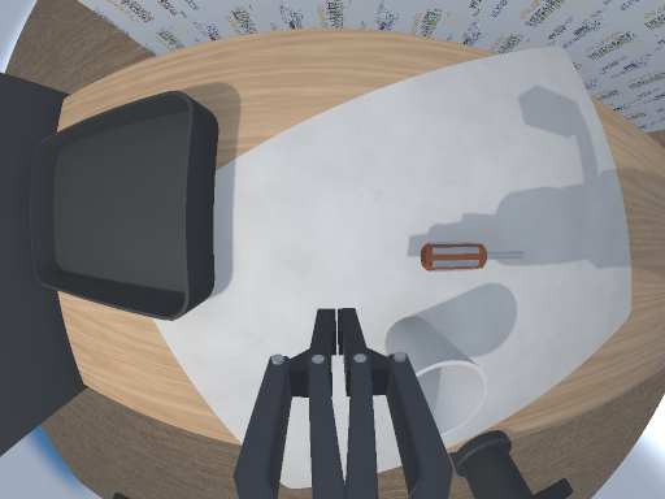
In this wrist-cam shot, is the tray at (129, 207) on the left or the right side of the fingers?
Pretty sure it's left.
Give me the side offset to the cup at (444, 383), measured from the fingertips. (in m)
0.092 meters right.
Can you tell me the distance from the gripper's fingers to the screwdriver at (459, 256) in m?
The gap is 0.128 meters.
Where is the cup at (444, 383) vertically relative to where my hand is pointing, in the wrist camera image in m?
The cup at (444, 383) is 0.088 meters down.
